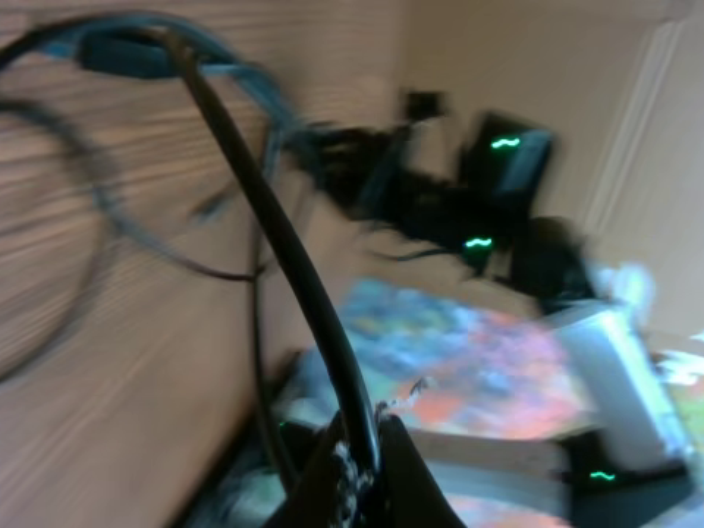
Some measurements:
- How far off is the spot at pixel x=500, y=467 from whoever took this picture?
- 0.478 metres.
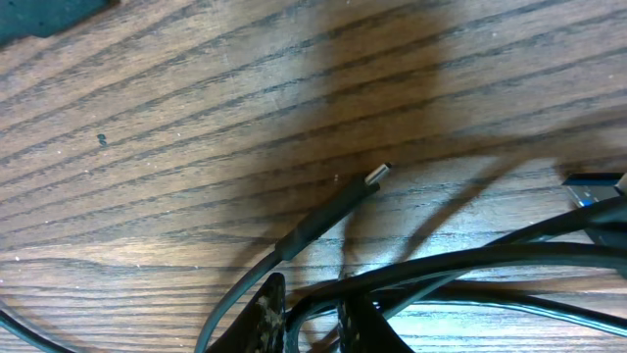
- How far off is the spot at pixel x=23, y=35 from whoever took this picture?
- 0.086 metres.
